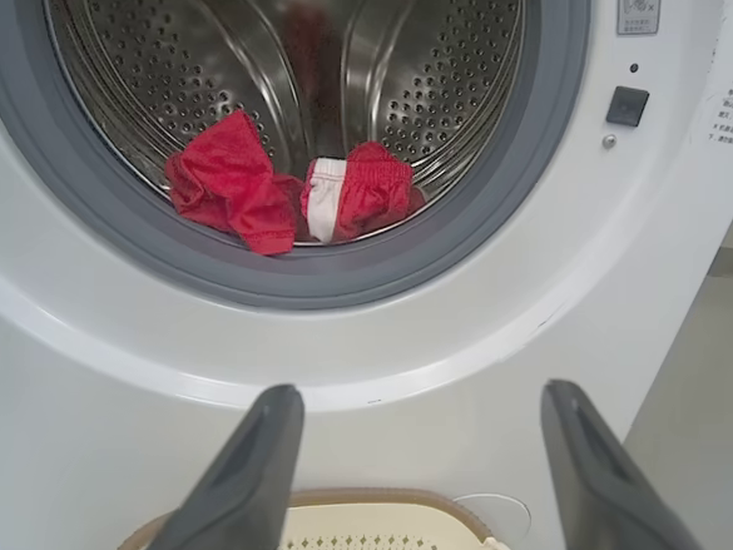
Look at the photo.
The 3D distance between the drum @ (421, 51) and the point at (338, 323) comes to 38cm.
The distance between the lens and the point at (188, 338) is 43cm.
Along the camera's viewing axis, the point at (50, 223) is 39cm out.
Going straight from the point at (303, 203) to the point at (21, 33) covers 20cm.
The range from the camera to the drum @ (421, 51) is 68cm.
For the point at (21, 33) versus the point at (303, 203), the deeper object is the point at (303, 203).
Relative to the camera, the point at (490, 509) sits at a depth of 51cm.
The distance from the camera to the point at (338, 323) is 43cm.
